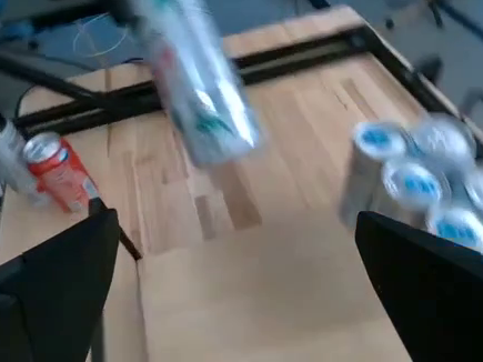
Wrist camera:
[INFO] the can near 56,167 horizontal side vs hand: left
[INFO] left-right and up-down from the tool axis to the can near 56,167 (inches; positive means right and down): (-8.8, 4.8)
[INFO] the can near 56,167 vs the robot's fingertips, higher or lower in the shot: higher
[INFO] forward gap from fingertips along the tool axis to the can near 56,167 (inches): 14.0
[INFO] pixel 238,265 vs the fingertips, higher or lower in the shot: lower
